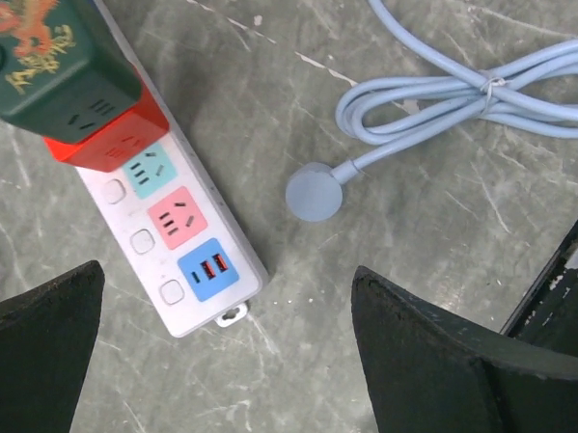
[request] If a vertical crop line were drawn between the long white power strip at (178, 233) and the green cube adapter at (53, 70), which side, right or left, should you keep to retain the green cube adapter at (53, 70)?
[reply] Left.
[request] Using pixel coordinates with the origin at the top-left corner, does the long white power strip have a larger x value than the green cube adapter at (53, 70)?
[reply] Yes.
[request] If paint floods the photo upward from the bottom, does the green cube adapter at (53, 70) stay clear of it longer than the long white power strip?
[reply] Yes.
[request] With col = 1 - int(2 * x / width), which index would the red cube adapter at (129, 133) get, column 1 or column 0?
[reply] Column 1.
